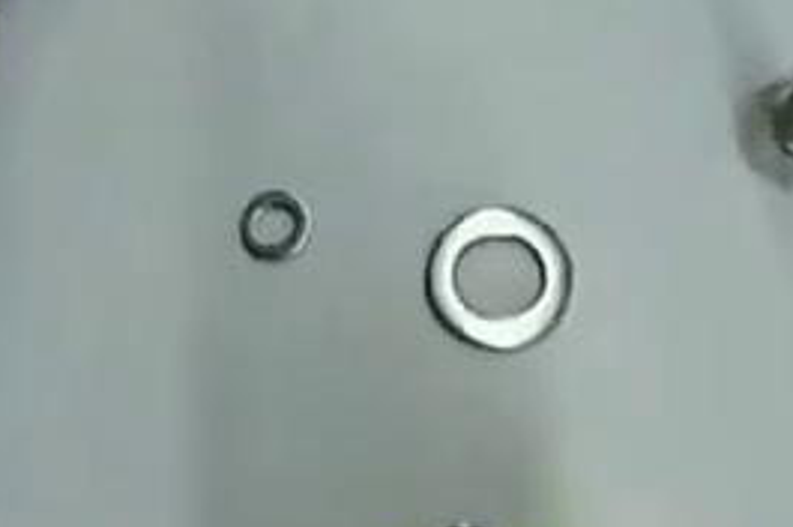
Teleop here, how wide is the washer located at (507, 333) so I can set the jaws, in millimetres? 34 millimetres
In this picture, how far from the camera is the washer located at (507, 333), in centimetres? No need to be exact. 15 centimetres
